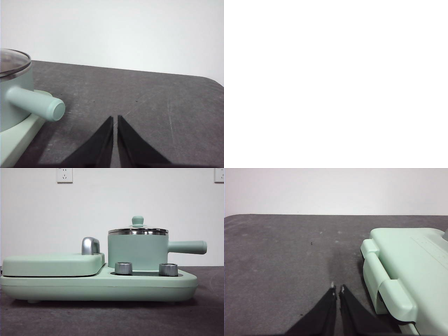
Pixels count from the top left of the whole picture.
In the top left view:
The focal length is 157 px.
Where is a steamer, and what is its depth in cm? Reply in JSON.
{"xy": [12, 94], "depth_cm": 22.4}
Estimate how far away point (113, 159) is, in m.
0.277
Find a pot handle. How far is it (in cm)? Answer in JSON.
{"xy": [35, 103], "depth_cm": 20.9}
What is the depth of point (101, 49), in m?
0.705
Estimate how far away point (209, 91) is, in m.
0.590
